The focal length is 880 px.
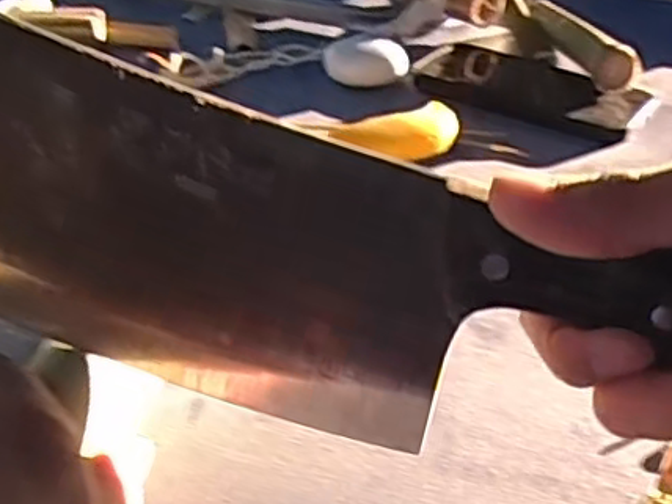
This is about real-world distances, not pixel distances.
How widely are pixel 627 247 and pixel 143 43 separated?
1.629 feet

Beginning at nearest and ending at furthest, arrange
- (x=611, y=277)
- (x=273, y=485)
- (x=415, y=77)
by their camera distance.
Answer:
1. (x=611, y=277)
2. (x=273, y=485)
3. (x=415, y=77)

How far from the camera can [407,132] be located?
48.2 centimetres

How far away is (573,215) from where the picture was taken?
0.662 feet

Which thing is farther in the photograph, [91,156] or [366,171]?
[91,156]

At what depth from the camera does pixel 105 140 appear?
0.252m

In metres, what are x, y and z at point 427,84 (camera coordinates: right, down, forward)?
(0.062, -0.112, 0.598)

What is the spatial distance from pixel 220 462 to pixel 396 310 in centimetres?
9.5

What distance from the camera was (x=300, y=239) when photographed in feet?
0.797

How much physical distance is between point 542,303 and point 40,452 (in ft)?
0.423

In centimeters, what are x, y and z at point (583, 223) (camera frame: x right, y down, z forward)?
(5.7, -0.7, 20.1)

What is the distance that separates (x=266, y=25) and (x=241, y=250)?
1.593 ft

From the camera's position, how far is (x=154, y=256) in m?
0.259

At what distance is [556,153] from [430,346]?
11.92 inches

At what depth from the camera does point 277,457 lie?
29.6 centimetres

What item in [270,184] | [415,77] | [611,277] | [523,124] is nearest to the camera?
[611,277]

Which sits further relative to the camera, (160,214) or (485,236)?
(160,214)

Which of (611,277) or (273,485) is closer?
(611,277)

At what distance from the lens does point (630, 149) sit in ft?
1.716

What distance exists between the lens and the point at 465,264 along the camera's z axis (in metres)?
0.222

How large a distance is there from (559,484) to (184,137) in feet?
0.534

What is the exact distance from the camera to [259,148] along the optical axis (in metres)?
0.236

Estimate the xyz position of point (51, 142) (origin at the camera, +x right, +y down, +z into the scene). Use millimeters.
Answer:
(-79, -30, 258)
